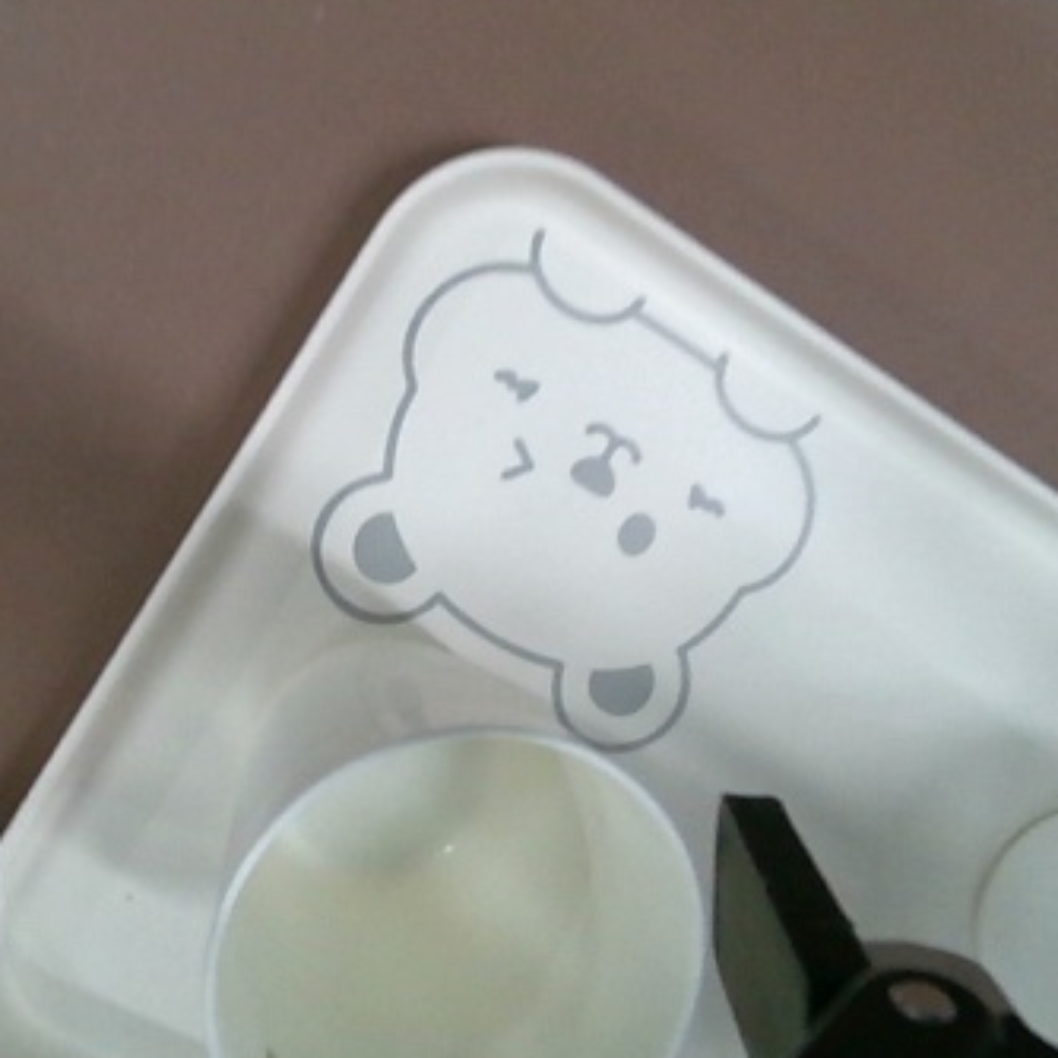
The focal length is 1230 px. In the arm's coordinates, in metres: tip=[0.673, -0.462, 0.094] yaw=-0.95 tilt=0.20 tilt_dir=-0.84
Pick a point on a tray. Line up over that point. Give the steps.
Tray: at (559, 448)
Where the gripper would land: (315, 741)
Error right in the picture ≈ 0.058 m
Error up in the picture ≈ 0.043 m
Picture right, in the arm's axes = (cos(yaw), sin(yaw)) = (cos(-0.95), sin(-0.95)) = (0.582, -0.813)
Picture up, in the arm's axes = (-sin(yaw), cos(yaw)) = (0.813, 0.582)
Move = error right * picture right + error up * picture up = 0.058 * (0.582, -0.813) + 0.043 * (0.813, 0.582) = (0.069, -0.022) m
Goal = tip + move = (0.673, -0.462) + (0.069, -0.022) = (0.742, -0.484) m
Distance to move = sqrt(0.069^2 + (-0.022)^2) = 0.072 m
Lined up to begin with (within 0.02 m)? 0.072 >= 0.02, so no
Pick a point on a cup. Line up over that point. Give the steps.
Cup: at (460, 936)
Where the gripper would land: (315, 741)
Error right in the picture ≈ 0.029 m
Error up in the picture ≈ -0.052 m
Picture right, in the arm's axes = (cos(yaw), sin(yaw)) = (cos(-0.95), sin(-0.95)) = (0.582, -0.813)
Picture up, in the arm's axes = (-sin(yaw), cos(yaw)) = (0.813, 0.582)
Move = error right * picture right + error up * picture up = 0.029 * (0.582, -0.813) + (-0.052) * (0.813, 0.582) = (-0.025, -0.054) m
Goal = tip + move = (0.673, -0.462) + (-0.025, -0.054) = (0.648, -0.516) m
Distance to move = sqrt((-0.025)^2 + (-0.054)^2) = 0.060 m
Lined up to begin with (within 0.02 m)? 0.060 >= 0.02, so no
